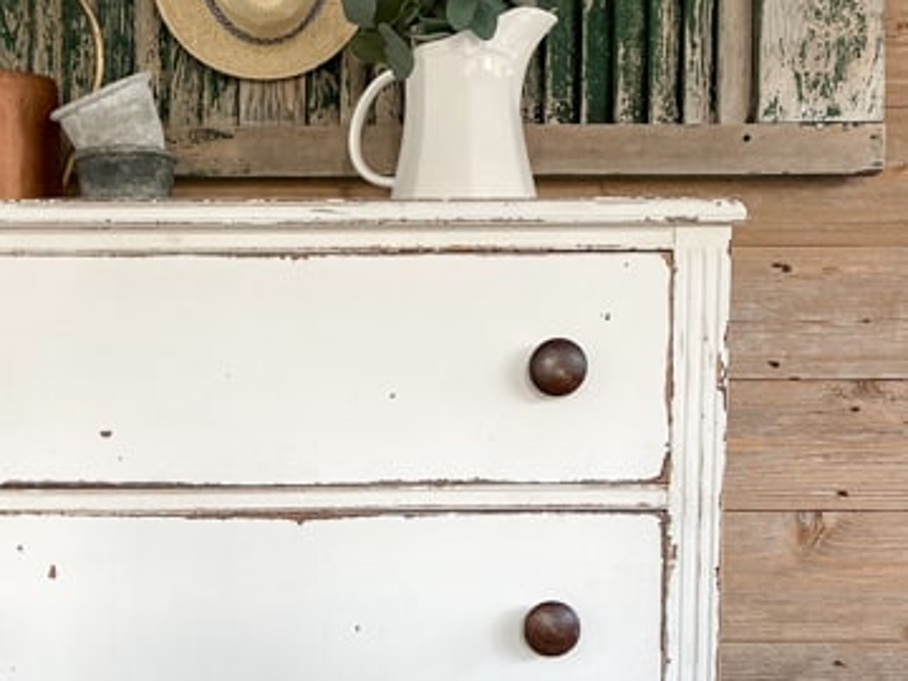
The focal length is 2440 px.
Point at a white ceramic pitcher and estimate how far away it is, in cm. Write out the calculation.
Location: (462, 114)
Endpoints: (404, 197), (535, 6)
Apparent size = sqrt((535 - 404)^2 + (197 - 6)^2) = 232 px
Real size ≈ 19.7 cm
Depth = focal length * real size / apparent size = 2440 * 19.7 / 232 = 207.2 cm
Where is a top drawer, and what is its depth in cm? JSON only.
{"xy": [253, 366], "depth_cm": 193.7}
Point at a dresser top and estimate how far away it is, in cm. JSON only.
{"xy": [250, 220], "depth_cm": 191.6}
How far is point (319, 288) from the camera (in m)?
1.932
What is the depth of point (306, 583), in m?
1.947
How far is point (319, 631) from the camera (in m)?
1.951
